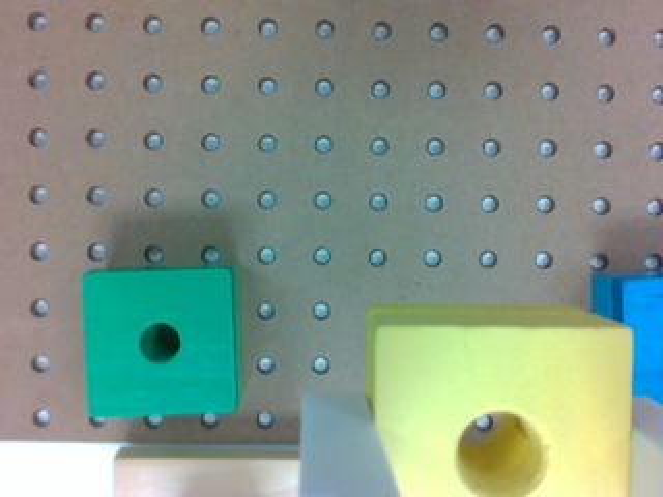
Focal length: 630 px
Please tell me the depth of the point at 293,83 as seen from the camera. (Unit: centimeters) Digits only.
28.5
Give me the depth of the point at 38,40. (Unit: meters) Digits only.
0.282
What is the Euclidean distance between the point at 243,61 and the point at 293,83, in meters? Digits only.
0.024
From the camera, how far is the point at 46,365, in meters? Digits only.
0.289
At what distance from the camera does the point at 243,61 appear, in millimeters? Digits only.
284
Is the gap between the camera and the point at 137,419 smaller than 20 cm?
no
